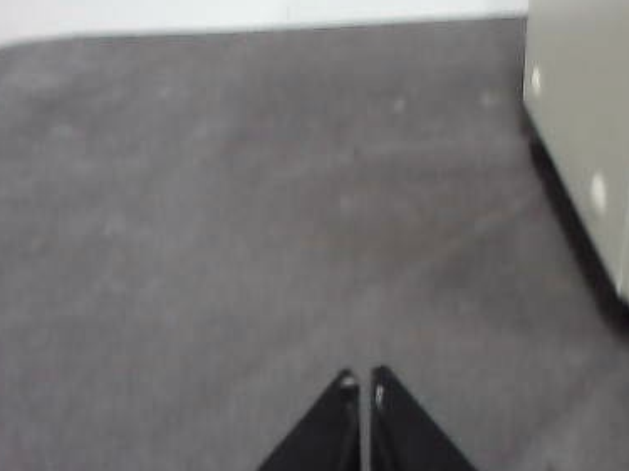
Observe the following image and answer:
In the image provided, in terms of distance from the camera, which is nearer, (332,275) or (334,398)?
(334,398)

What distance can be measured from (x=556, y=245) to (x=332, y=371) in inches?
5.31

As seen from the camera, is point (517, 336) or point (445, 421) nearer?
point (445, 421)

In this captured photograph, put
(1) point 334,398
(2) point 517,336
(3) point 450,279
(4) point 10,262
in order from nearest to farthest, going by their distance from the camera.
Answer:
(1) point 334,398 → (2) point 517,336 → (3) point 450,279 → (4) point 10,262

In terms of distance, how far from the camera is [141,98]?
0.569 metres

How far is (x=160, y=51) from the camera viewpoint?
661 millimetres

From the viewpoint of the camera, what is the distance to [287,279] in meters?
0.359

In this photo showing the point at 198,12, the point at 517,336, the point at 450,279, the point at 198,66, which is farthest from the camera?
the point at 198,12

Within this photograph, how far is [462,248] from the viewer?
1.211ft

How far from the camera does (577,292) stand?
0.333 metres

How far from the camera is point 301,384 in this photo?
11.83 inches

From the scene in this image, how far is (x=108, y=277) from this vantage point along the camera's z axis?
37.3 cm

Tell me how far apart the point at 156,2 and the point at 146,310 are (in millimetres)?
418

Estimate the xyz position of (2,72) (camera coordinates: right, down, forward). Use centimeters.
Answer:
(-25.5, -13.4, 64.3)

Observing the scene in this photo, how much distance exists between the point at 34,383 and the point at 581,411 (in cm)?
21.3

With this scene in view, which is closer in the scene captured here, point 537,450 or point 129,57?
point 537,450

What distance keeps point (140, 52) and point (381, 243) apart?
0.372m

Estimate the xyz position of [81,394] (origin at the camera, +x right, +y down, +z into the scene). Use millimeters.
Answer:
(-91, 62, 309)

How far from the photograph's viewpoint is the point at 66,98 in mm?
580

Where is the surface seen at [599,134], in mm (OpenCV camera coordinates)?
(114, -40, 297)

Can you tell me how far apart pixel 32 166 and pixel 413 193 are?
23.7 centimetres

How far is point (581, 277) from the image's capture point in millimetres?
341

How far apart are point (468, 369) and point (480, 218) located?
11.3 cm
